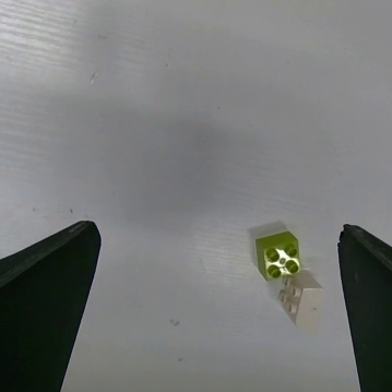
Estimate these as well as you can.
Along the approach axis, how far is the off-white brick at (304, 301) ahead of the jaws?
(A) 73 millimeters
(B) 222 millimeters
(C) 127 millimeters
(A) 73 millimeters
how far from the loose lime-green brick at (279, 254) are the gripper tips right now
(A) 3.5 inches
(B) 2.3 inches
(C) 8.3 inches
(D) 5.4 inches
(C) 8.3 inches
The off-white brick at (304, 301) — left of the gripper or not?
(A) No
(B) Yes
(A) No
